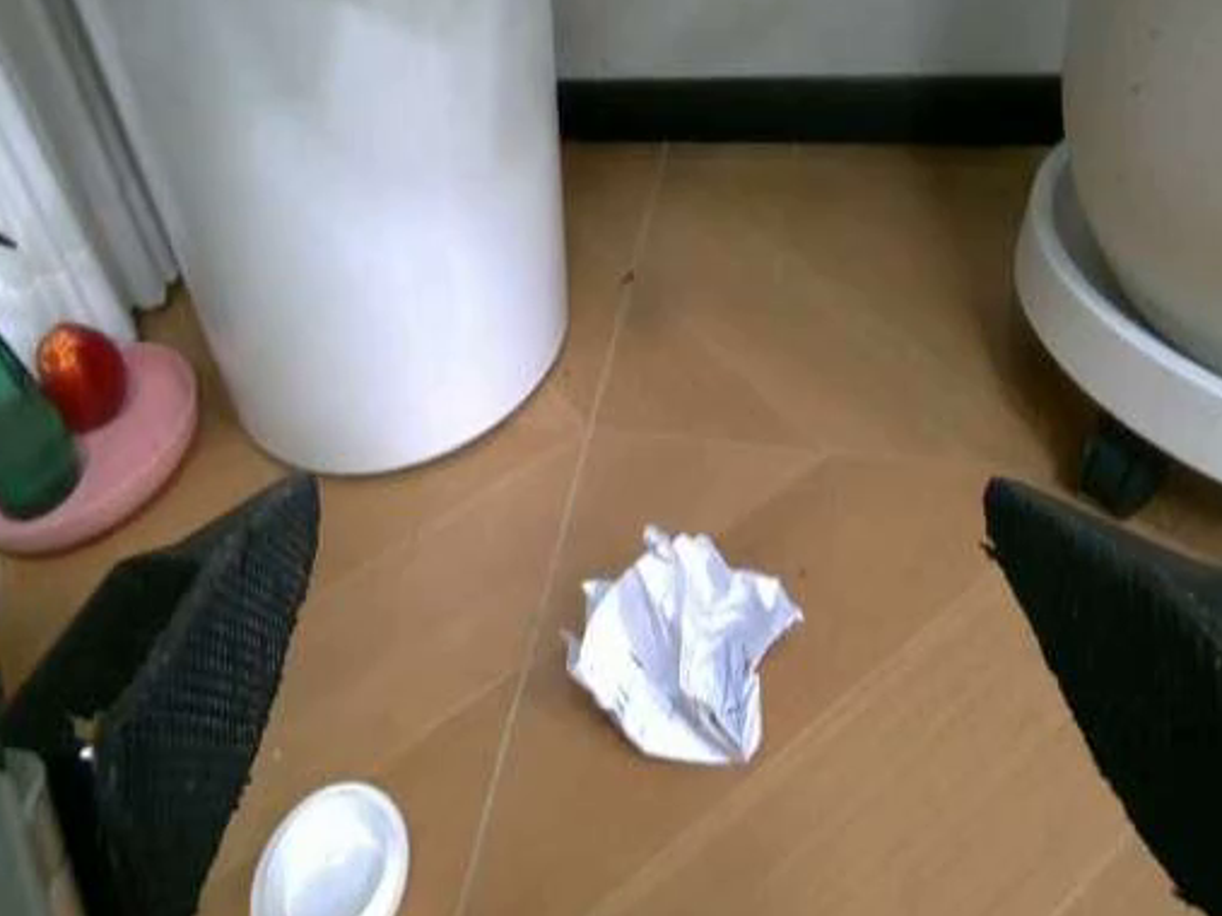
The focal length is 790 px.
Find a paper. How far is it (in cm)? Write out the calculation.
Position in the image: (676, 649)
Edge pixels: (584, 615), (760, 674)
Span in the image = sqrt((760 - 584)**2 + (674 - 615)**2) = 186 px
Actual span ~ 11.5 cm
Distance from the camera = focal length * actual span / span in the image = 790 * 11.5 / 186 = 48.8 cm
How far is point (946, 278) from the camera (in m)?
0.778
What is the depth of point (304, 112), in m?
0.529
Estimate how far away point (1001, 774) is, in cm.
47.8
